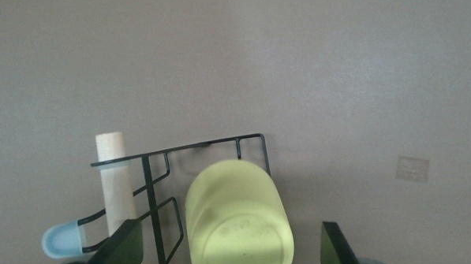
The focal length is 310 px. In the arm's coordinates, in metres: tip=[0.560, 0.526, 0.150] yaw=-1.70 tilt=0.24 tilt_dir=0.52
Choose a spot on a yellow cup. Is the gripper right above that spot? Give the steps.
Yellow cup: at (239, 230)
Going straight down, the gripper lands at: (234, 228)
Gap right in the image ≈ 0.003 m
Gap up in the image ≈ -0.001 m
Image right, in the arm's axes = (cos(yaw), sin(yaw)) = (cos(-1.70), sin(-1.70)) = (-0.129, -0.992)
Image up, in the arm's axes = (-sin(yaw), cos(yaw)) = (0.992, -0.129)
Move = gap right · image right + gap up · image up = 0.003 · (-0.129, -0.992) + (-0.001) · (0.992, -0.129) = (-0.001, -0.003) m
New position = tip + move = (0.560, 0.526) + (-0.001, -0.003) = (0.559, 0.523) m
Distance to move = √((-0.001)² + (-0.003)²) = 0.003 m
Lined up (within 0.02 m)? 0.003 < 0.02, so yes
